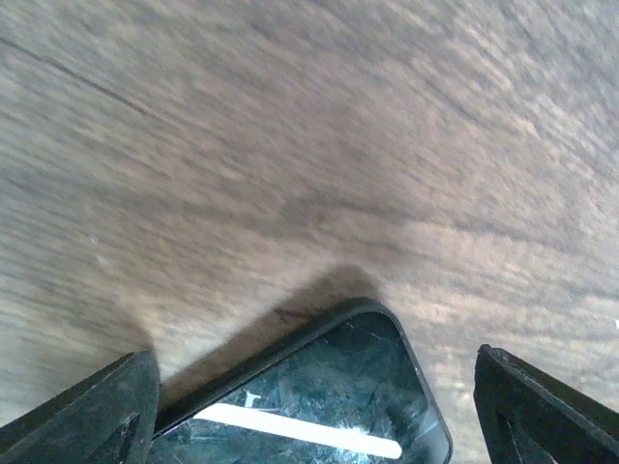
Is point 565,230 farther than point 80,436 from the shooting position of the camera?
Yes

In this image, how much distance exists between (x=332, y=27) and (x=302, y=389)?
96 mm

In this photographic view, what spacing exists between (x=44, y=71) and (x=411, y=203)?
3.74 inches

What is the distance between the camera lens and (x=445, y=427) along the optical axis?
0.13 metres

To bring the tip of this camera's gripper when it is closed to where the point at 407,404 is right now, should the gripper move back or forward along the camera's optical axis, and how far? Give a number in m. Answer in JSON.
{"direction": "forward", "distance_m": 0.023}

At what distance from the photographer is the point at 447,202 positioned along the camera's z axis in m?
0.12

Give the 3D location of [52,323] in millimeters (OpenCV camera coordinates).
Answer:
(-61, 21, 88)

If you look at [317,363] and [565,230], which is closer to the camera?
[317,363]

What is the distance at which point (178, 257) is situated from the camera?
0.09 m

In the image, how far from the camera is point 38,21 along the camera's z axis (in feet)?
0.25

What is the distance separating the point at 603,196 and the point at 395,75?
96 mm

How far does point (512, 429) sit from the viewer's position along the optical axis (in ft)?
0.26

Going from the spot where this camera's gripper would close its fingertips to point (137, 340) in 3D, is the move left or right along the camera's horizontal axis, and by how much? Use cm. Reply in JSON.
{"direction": "left", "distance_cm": 4.5}

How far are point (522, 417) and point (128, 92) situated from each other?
4.14 inches

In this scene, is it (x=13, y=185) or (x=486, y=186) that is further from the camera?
(x=486, y=186)

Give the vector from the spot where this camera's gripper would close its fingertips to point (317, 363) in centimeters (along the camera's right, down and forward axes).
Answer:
(0.1, 0.1, 1.0)

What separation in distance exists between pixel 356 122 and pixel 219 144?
0.04m

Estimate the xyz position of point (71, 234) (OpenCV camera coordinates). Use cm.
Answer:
(-5.5, 0.0, 8.6)

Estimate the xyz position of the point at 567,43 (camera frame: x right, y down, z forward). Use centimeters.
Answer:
(8.1, -6.1, 11.9)

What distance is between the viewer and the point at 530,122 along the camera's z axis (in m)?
0.12

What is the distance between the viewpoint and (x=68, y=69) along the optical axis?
79 millimetres

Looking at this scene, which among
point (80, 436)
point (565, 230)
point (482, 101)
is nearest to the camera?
point (80, 436)

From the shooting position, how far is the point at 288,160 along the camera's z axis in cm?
9.8

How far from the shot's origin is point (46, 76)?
78 millimetres

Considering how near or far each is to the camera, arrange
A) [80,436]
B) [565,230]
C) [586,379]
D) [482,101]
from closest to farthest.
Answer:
1. [80,436]
2. [482,101]
3. [565,230]
4. [586,379]

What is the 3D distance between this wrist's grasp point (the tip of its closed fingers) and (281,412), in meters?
0.02

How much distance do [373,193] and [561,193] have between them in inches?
2.88
